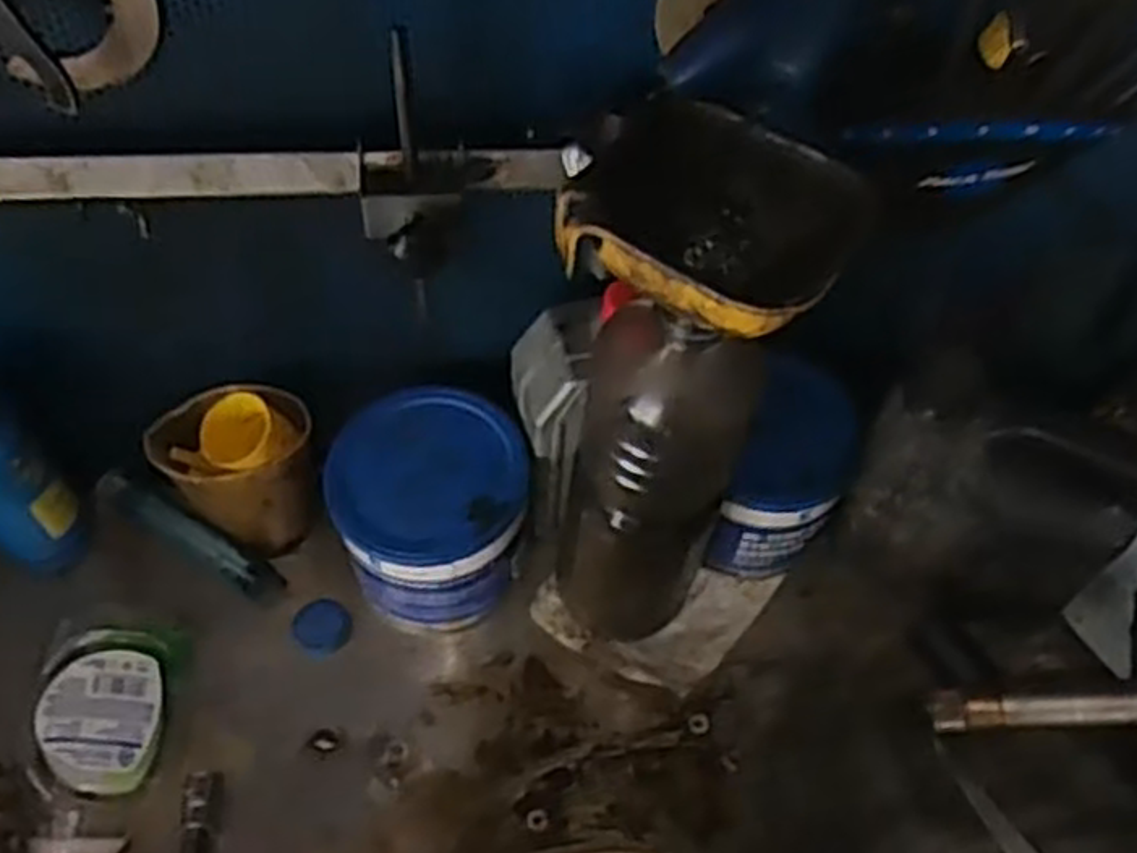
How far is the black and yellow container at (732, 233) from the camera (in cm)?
41.2
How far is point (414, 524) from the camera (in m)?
0.57
